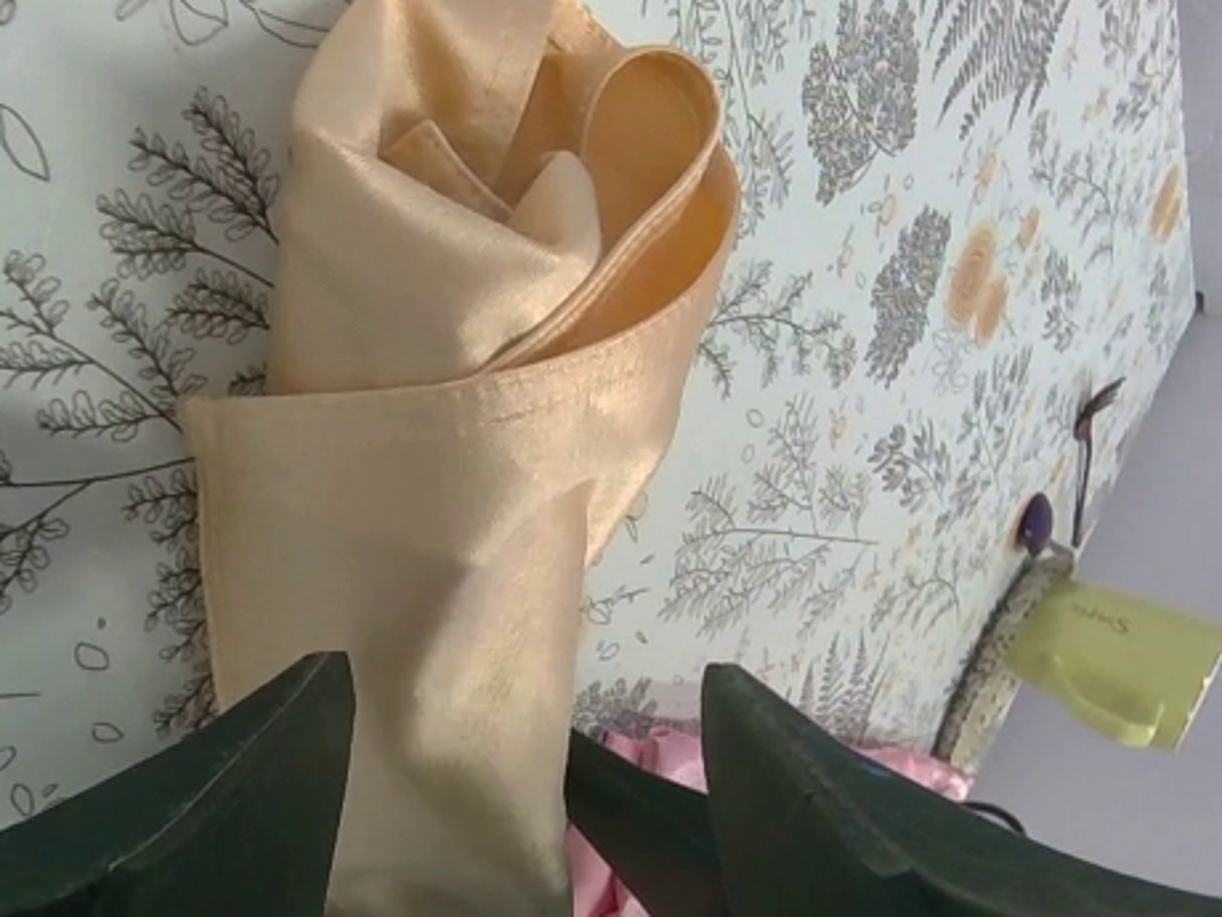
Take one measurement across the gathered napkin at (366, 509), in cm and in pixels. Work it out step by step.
Physical span ≈ 6.7 cm
Endpoints: (197, 470), (591, 562)
Apparent span = √((591 - 197)² + (562 - 470)²) = 405 px
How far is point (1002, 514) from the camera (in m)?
0.579
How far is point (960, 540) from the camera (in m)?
0.529
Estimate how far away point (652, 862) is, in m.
0.221
